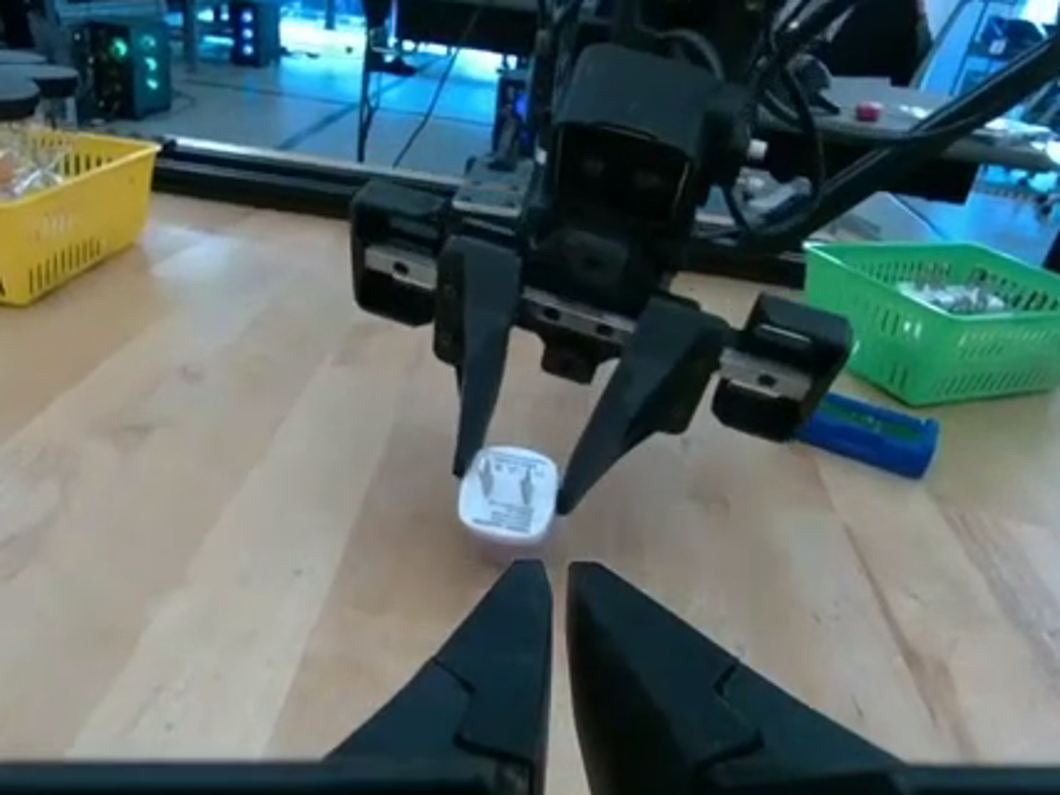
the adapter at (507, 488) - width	1.2 in.
